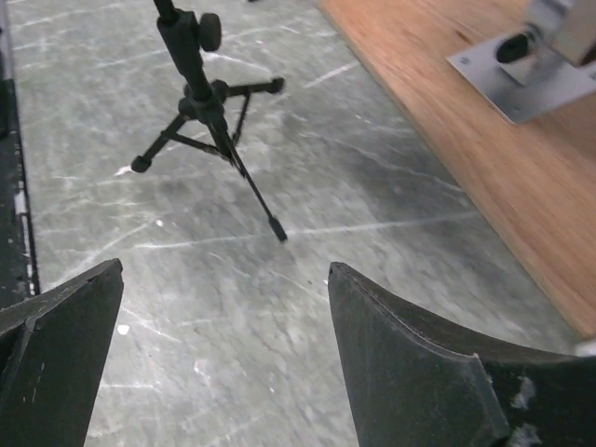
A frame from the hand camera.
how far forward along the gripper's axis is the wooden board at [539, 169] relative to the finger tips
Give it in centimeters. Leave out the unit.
16.4
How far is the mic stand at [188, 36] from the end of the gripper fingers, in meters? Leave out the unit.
0.167
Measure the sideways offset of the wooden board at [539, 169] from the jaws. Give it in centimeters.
right: 25.3
